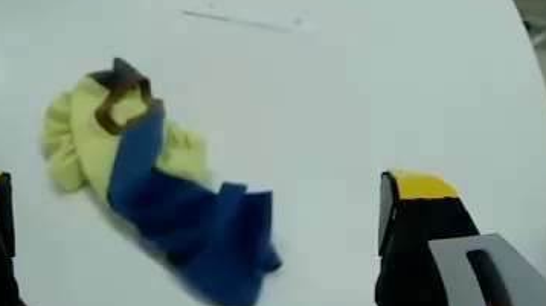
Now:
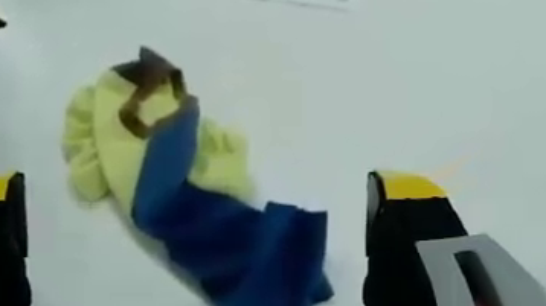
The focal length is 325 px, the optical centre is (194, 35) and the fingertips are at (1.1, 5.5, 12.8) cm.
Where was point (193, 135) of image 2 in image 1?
[159, 132]
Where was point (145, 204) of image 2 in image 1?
[118, 190]
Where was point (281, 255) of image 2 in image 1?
[233, 229]
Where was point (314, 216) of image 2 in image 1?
[262, 196]
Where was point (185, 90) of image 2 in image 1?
[151, 95]
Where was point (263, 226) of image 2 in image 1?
[217, 205]
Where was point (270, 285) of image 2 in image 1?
[226, 256]
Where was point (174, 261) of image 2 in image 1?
[144, 238]
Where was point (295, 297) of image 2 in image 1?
[247, 266]
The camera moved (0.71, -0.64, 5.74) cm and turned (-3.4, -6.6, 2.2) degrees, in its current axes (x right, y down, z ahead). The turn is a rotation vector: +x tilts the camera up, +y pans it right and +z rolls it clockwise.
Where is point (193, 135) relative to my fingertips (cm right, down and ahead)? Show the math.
Match in image 1: (159, 132)
Lens distortion: small
Without the rotation = (159, 132) rotated by (3.4, 6.6, -2.2) degrees = (200, 111)
Disparity in y = 111 - 135 = -24 px
Pixels from centre = 111 - 35 = 76 px
Depth = (focal length × move down - pixels from centre × move ahead) / disparity = (325 × (-0.64) - 76 × 5.74) / (-24) = (-208 - 436.24) / (-24) = -644.24 / (-24) = 26.8 cm
Right of the camera ≈ -0.1 cm
Down from the camera ≈ 8.6 cm
Offset = (right, down, depth) - fingertips = (-0.1, 8.6, 26.8) - (1.1, 5.5, 12.8) = (-1.2, 3.1, 14.0) cm
Between the fingers? no
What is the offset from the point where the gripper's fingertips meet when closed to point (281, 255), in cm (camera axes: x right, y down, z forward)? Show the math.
Match in image 1: (233, 229)
Lens distortion: too large to triangulate
Depth by eye ≈ 17.5 cm
Right of the camera ≈ 5.8 cm
Down from the camera ≈ 14.8 cm
Offset = (right, down, depth) - fingertips = (5.8, 14.8, 17.5) - (1.1, 5.5, 12.8) = (4.7, 9.3, 4.7) cm
Between the fingers? no
